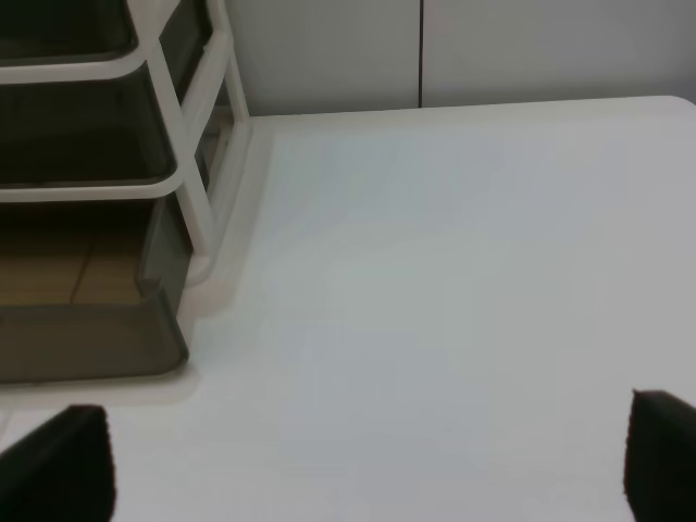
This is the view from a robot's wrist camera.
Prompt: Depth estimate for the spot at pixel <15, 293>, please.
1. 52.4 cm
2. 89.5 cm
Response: 1. 52.4 cm

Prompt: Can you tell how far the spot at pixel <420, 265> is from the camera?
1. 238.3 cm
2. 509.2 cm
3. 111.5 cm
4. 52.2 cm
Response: 4. 52.2 cm

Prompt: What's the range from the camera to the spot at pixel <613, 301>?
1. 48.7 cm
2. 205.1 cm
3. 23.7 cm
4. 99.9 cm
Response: 1. 48.7 cm

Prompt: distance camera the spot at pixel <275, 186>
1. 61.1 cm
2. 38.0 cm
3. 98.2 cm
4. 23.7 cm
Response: 1. 61.1 cm

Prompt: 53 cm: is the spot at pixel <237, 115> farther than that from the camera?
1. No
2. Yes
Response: 2. Yes

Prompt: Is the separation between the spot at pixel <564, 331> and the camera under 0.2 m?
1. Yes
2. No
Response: 2. No

